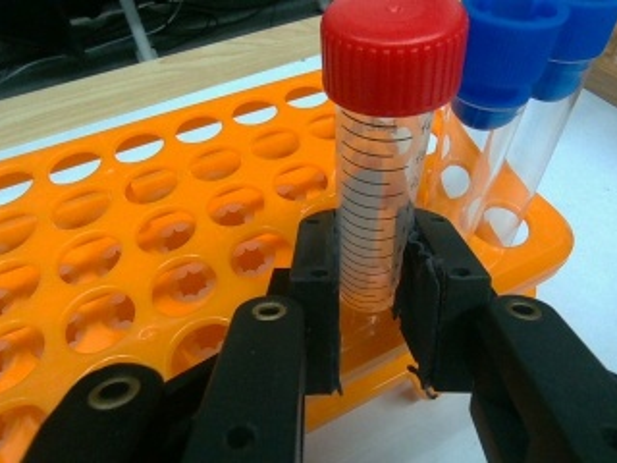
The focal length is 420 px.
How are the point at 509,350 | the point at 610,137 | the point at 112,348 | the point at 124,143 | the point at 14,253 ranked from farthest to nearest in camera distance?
the point at 610,137, the point at 124,143, the point at 14,253, the point at 112,348, the point at 509,350

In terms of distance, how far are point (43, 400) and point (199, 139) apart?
101 mm

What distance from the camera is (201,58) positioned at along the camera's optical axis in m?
0.33

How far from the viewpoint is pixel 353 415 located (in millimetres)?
137

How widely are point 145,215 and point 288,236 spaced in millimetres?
47

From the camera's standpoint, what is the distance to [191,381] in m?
0.07

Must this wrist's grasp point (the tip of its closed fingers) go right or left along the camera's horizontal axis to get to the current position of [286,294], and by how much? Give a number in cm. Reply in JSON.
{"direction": "left", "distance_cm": 2.0}

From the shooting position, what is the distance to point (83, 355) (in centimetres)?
10.5

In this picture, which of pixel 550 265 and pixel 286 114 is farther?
pixel 286 114

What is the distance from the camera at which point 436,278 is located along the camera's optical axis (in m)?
0.07

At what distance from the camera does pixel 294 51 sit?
333 millimetres

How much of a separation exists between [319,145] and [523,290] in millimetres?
82

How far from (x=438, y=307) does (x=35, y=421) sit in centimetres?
9.4

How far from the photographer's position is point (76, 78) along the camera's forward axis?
1509mm

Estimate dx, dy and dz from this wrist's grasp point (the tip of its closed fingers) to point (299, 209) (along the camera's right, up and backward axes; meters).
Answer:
(-0.018, 0.015, -0.020)

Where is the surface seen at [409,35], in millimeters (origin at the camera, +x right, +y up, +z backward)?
(11, 22, -46)

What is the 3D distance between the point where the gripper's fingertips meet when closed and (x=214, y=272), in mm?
43

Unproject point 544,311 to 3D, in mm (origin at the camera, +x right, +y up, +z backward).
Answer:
(40, -13, -68)

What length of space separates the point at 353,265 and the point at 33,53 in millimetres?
1945

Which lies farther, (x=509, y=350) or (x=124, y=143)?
(x=124, y=143)

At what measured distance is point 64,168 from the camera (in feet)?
0.52

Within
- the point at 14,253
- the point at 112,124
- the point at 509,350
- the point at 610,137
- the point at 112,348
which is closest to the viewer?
the point at 509,350

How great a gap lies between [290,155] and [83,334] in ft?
0.28

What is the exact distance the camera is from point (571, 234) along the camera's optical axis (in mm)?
119

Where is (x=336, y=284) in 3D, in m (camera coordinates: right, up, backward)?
(0.005, -0.010, -0.077)

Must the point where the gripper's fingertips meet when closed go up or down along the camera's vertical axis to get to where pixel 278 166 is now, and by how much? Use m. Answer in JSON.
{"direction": "up", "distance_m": 0.030}
